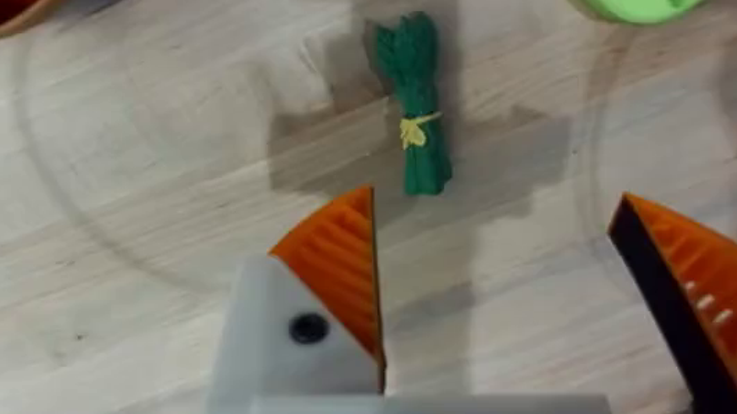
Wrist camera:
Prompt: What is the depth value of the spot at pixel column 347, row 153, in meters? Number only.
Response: 0.249

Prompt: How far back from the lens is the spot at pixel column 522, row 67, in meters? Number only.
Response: 0.245

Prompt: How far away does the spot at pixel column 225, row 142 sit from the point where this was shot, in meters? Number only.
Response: 0.244

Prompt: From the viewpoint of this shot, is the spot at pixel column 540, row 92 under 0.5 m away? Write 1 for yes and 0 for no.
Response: 1

